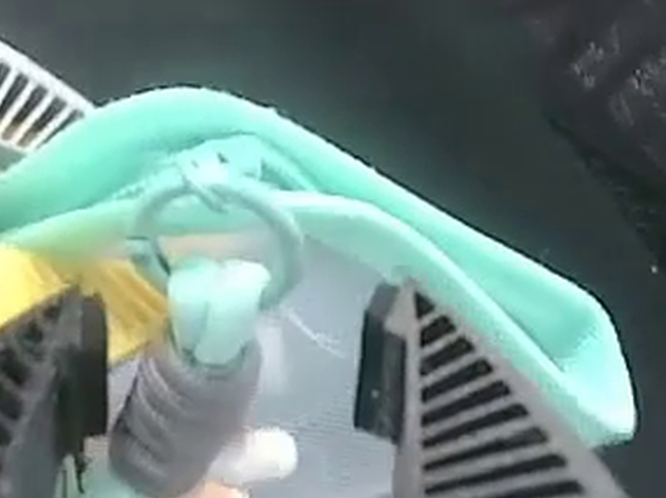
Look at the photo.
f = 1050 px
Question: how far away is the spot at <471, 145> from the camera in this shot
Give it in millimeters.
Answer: 540

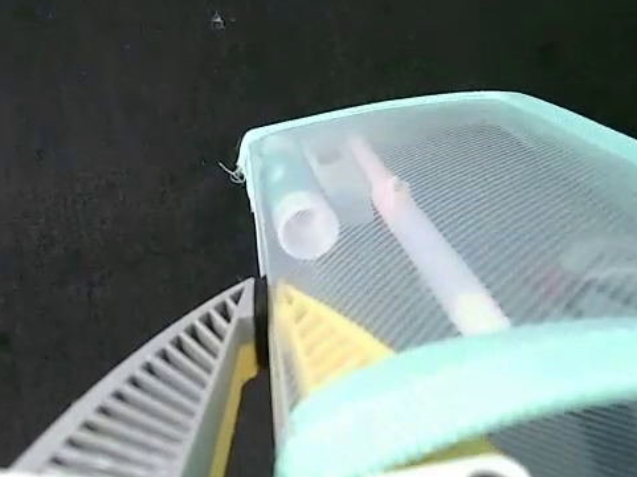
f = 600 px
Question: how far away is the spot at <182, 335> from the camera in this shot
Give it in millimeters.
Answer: 116

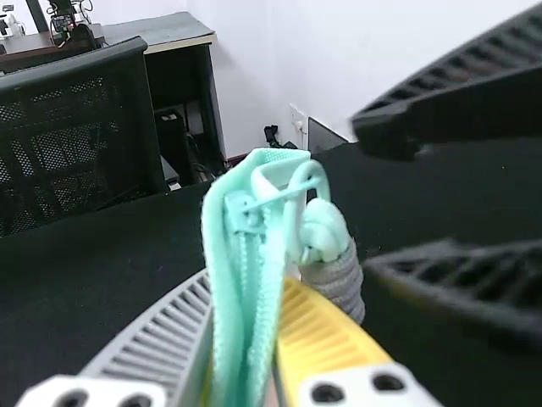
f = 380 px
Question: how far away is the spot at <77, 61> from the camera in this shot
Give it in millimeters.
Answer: 534

